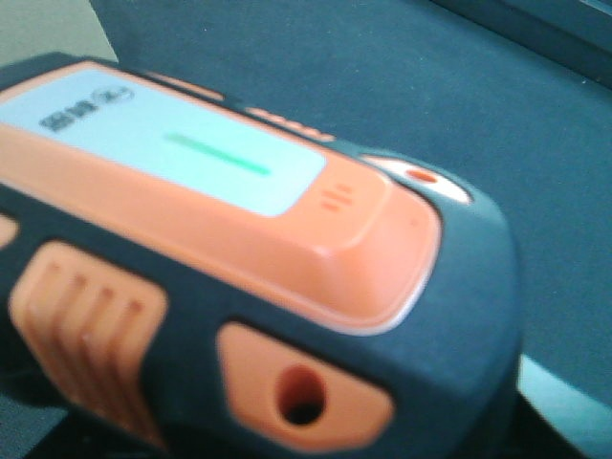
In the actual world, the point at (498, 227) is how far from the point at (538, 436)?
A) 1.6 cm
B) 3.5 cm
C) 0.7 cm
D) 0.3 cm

B) 3.5 cm

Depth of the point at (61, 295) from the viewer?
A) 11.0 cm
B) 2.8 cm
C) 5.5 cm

C) 5.5 cm

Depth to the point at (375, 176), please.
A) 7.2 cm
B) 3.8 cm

A) 7.2 cm

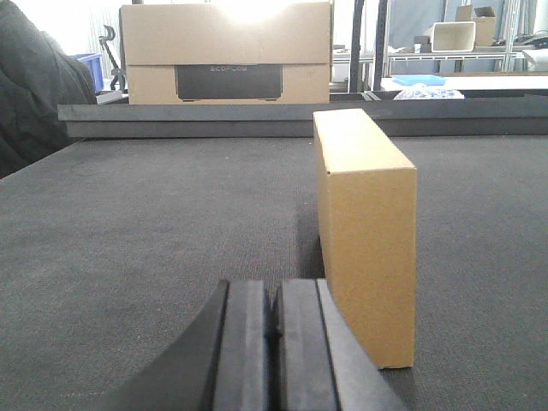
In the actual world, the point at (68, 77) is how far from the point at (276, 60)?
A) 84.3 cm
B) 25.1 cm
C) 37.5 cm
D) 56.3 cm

D) 56.3 cm

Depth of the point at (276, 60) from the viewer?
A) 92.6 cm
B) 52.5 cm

A) 92.6 cm

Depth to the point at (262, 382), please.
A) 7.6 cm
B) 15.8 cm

A) 7.6 cm

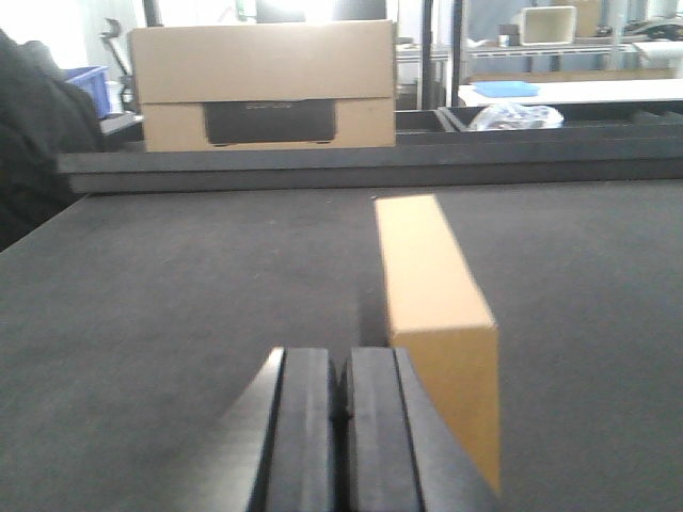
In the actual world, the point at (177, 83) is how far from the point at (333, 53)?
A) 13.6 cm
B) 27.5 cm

B) 27.5 cm

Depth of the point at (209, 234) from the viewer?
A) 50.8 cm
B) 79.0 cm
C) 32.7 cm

B) 79.0 cm

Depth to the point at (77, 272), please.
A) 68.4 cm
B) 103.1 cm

A) 68.4 cm

